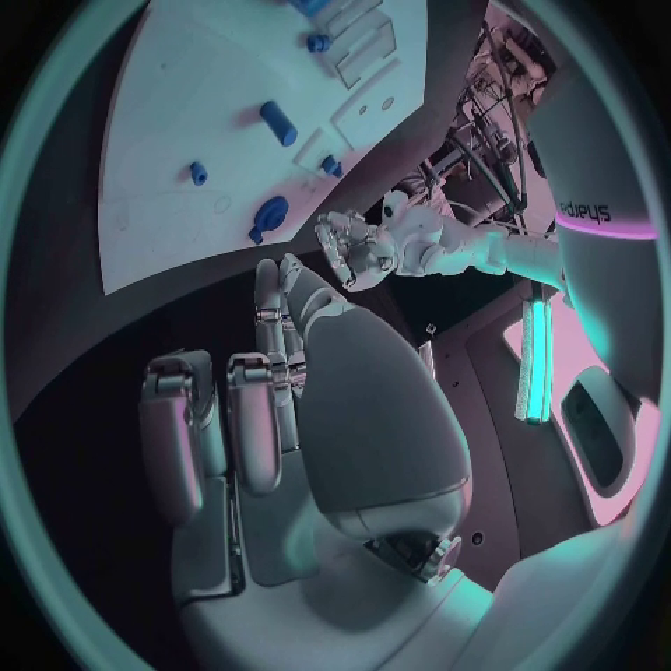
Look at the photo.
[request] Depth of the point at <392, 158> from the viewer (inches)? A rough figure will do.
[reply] about 15 inches
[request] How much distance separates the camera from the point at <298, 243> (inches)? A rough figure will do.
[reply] about 20 inches
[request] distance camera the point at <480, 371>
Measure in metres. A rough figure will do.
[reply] about 1.62 metres
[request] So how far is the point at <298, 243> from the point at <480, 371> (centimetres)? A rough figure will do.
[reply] about 208 centimetres
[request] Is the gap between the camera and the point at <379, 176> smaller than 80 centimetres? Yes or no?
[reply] yes
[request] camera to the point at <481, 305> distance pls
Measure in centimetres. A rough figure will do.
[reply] about 223 centimetres
